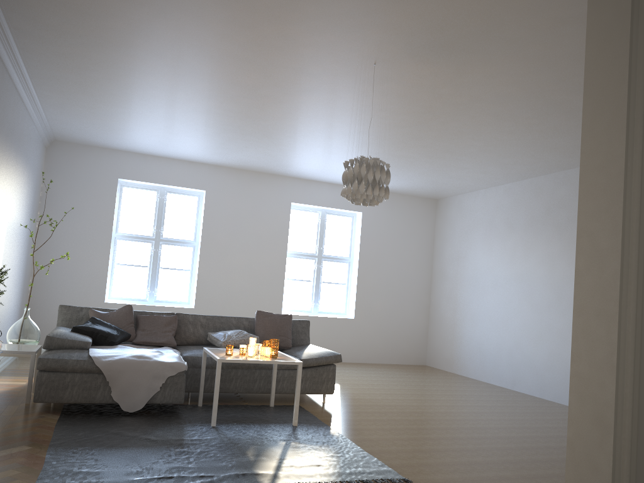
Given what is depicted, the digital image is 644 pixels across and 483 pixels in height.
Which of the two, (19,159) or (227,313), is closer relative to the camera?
(19,159)

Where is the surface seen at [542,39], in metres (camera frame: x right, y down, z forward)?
(1.41, -1.35, 3.57)

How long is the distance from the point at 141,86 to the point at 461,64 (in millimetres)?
2841

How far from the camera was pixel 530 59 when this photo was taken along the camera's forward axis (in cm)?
387

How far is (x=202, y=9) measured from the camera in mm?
3534

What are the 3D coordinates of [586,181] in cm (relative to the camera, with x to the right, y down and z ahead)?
(71, -19, 150)

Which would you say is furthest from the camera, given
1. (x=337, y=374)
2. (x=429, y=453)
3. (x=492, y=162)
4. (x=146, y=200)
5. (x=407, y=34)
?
(x=146, y=200)

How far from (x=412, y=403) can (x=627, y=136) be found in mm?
4758

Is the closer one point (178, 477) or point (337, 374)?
point (178, 477)

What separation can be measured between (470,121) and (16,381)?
4.92 meters

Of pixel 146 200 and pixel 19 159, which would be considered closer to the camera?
pixel 19 159

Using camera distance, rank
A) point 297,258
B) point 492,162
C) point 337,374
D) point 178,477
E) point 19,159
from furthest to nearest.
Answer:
point 297,258
point 337,374
point 492,162
point 19,159
point 178,477

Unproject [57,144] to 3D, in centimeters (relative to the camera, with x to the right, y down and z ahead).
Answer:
(-353, -141, 744)

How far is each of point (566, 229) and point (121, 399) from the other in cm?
528

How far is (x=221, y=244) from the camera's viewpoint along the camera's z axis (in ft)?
26.8

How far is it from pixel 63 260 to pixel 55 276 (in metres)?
0.23

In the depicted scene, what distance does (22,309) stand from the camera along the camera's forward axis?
687 centimetres

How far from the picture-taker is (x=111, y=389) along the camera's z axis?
4244 millimetres

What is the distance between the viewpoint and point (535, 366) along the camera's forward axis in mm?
6943

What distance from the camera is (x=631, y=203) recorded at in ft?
4.55

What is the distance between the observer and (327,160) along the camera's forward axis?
288 inches

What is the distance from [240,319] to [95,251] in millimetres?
2820

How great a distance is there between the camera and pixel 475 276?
326 inches
